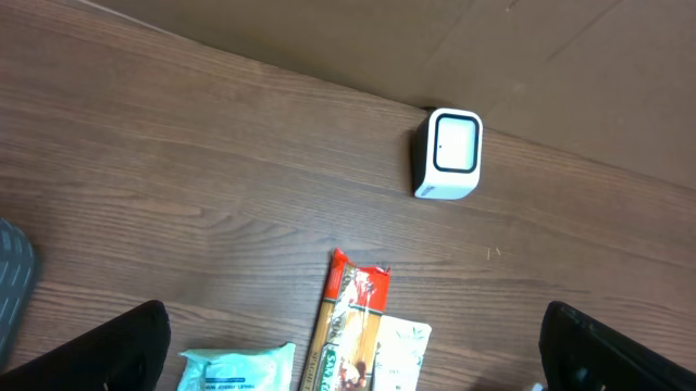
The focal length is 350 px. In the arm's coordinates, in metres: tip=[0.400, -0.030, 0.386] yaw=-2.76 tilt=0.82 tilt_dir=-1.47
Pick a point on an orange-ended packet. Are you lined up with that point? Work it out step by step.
Orange-ended packet: pixel (339, 365)
Where the gripper would land if lowered vertically: (261, 315)
Gap right in the image ~ 0.095 m
Gap up in the image ~ -0.058 m
Image right, in the arm's axes = (cos(yaw), sin(yaw)) = (cos(-2.76), sin(-2.76)) = (-0.928, -0.372)
Image up, in the arm's axes = (-sin(yaw), cos(yaw)) = (0.372, -0.928)
Move = gap right * image right + gap up * image up = 0.095 * (-0.928, -0.372) + (-0.058) * (0.372, -0.928) = (-0.110, 0.018) m
Goal = tip + move = (0.400, -0.030) + (-0.110, 0.018) = (0.290, -0.012) m
Distance to move = sqrt((-0.110)**2 + 0.018**2) = 0.111 m
Lined up (within 0.02 m)? 0.111 >= 0.02, so no
